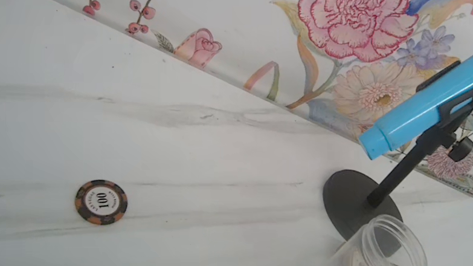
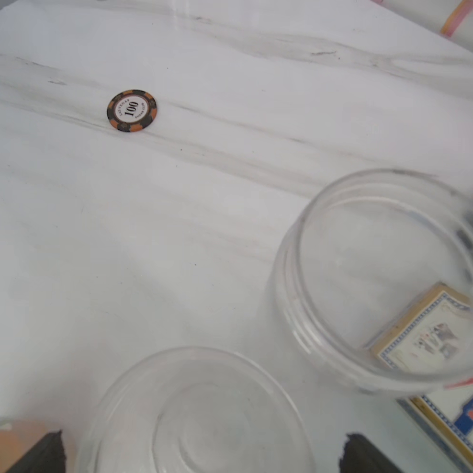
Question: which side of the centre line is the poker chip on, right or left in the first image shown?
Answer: left

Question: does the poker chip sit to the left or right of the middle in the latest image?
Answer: left

